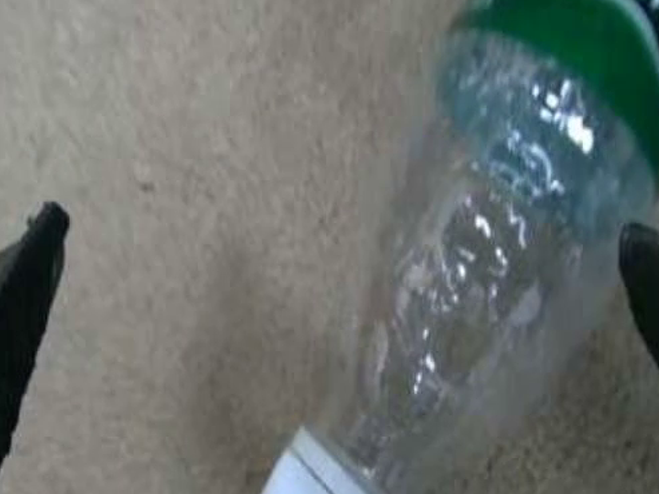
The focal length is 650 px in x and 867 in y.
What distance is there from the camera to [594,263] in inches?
5.36

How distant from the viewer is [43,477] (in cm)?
17.5

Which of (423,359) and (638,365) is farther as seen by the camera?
(638,365)

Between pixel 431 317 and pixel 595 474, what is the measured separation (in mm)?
64

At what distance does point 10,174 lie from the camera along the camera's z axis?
0.19 meters

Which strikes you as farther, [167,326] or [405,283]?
[167,326]

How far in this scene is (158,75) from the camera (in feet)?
0.64

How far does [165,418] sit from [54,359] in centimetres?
3.5

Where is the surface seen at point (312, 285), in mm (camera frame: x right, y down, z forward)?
(-5, 8, 179)

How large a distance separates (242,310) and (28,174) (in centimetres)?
7.3

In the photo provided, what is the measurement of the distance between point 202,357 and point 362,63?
0.08 metres

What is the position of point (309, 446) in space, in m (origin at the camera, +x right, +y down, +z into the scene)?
(-0.004, 0.031, 0.133)

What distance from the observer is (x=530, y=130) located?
0.443 feet

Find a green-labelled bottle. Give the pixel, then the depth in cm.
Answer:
[535, 175], 13.4 cm

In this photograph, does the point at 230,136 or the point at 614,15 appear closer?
the point at 614,15

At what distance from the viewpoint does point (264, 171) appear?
0.19 meters

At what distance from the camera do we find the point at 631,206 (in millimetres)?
138

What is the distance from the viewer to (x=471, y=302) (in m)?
0.13
